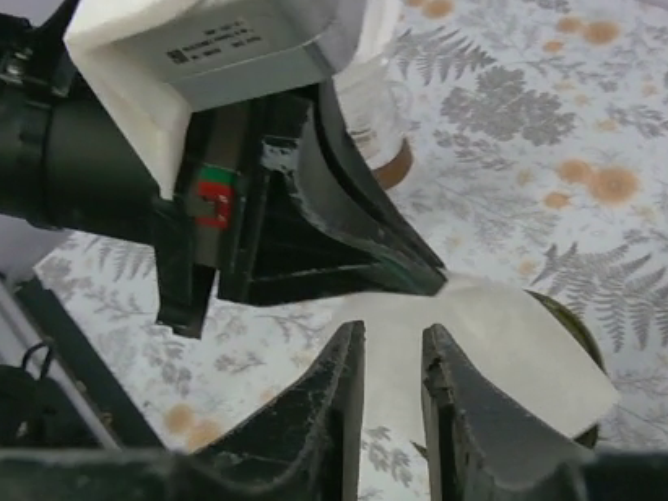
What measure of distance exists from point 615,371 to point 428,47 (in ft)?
1.52

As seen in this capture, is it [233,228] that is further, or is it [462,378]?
[233,228]

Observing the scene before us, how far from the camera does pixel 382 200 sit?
0.735ft

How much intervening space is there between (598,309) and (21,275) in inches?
26.54

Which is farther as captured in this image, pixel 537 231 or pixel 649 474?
pixel 537 231

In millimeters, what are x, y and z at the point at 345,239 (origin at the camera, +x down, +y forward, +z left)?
(-3, 204, -4)

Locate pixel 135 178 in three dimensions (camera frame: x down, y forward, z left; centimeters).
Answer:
(-1.9, 17.8, 5.3)

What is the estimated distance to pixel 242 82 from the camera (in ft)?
0.44

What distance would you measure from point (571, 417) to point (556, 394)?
11mm

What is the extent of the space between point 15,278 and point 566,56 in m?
0.71

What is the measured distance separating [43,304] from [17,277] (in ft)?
0.29

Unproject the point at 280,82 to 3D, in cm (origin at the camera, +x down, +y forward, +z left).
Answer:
(-3.4, 13.2, 1.1)

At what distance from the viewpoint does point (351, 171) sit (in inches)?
8.22

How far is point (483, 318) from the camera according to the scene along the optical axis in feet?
0.85

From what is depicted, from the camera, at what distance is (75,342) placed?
0.71 m

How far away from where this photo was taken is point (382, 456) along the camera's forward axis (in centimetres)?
52.5

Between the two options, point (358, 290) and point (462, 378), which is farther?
point (358, 290)

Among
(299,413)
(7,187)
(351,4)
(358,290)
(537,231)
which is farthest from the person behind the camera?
(537,231)

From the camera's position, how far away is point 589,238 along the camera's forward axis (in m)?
0.57

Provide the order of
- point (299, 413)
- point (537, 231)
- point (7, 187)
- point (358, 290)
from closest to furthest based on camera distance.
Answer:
point (299, 413)
point (7, 187)
point (358, 290)
point (537, 231)

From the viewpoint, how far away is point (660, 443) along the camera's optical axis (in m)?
0.45

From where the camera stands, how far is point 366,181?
21.8cm

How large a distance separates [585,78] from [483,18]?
6.73 inches
